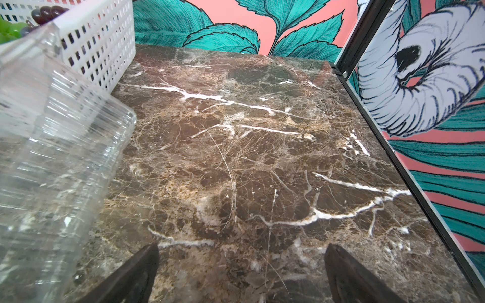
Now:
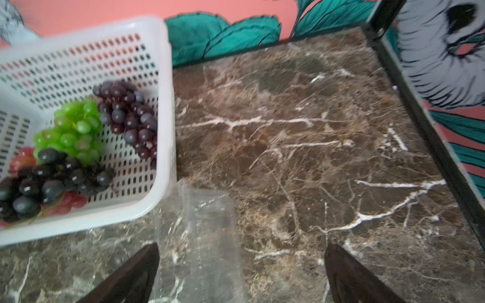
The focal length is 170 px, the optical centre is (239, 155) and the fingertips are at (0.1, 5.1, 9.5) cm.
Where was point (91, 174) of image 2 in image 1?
out of view
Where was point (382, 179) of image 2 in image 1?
[344, 178]
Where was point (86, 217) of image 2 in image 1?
out of view
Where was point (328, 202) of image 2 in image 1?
[279, 190]
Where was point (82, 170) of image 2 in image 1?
out of view
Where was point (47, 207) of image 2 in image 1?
out of view
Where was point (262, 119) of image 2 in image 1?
[222, 98]
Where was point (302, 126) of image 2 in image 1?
[264, 113]
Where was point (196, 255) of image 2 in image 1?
[63, 227]
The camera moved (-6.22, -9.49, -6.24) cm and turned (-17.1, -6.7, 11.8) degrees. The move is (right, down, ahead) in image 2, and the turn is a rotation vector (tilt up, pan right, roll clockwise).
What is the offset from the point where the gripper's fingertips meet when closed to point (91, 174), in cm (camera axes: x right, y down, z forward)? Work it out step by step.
Same point in image 1: out of view, so can't triangulate
Estimated depth ≈ 24.3 cm
Right of the camera ≈ -21.3 cm
Down from the camera ≈ 2.5 cm
Offset = (right, down, depth) − fingertips = (-21.3, 2.5, 24.3) − (0.1, 5.1, 9.5) = (-21.4, -2.6, 14.8) cm
If I closed now, would that point be between the fingertips? no
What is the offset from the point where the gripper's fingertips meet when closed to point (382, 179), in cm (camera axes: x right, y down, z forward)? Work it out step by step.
Same point in image 1: (344, 178)
Lens distortion: small
Corrected for the turn = (344, 178) rotated by (17.1, 6.7, -11.8) degrees = (374, 100)
Parallax in y = 100 − 179 = -79 px
Pixels from centre = 100 − 155 = -55 px
Depth = (focal length × move down − pixels from centre × move ahead) ÷ parallax = (170 × (-9.49) − (-55) × (-6.24)) ÷ (-79) = (-1613.3 − 343.2) ÷ (-79) = -1956.5 ÷ (-79) = 24.8 cm
Right of the camera ≈ 20.9 cm
Down from the camera ≈ 3.3 cm
Offset = (right, down, depth) − fingertips = (20.9, 3.3, 24.8) − (0.1, 5.1, 9.5) = (20.8, -1.8, 15.3) cm
If I closed now, would that point be between the fingertips? no
